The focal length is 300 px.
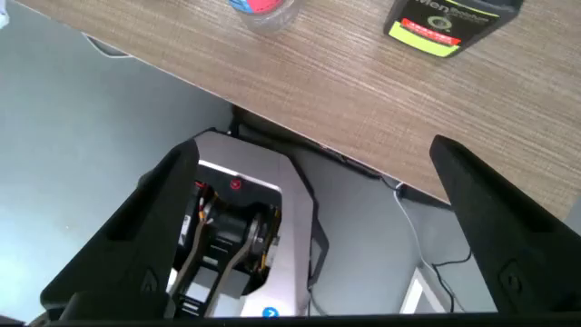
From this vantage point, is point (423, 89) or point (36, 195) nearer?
point (423, 89)

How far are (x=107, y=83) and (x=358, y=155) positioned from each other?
3.724 feet

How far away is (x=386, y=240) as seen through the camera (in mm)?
985

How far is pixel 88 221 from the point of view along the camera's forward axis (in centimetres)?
113.9

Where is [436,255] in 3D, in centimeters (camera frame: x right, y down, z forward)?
(47.7, 30.6, 96.6)

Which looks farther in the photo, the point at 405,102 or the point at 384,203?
the point at 384,203

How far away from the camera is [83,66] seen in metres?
1.103

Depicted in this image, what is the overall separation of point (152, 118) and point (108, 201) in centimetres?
36.1

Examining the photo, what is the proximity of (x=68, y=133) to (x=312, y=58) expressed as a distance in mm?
1208

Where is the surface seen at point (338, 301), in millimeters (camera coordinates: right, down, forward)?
(169, 488, 1040)

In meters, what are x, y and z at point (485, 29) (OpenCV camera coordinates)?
(0.114, -0.077, 0.172)

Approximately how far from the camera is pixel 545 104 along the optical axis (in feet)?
0.814

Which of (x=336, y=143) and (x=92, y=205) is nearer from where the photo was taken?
(x=336, y=143)

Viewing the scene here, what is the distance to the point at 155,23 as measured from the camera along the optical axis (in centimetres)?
29.2

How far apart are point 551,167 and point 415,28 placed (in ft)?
0.563

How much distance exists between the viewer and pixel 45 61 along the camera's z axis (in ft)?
3.697

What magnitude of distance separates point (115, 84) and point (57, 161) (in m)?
0.382

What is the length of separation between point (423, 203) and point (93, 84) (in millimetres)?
1235

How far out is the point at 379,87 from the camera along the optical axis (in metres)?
0.266

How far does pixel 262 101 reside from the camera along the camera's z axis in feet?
0.928

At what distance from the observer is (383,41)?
263 millimetres
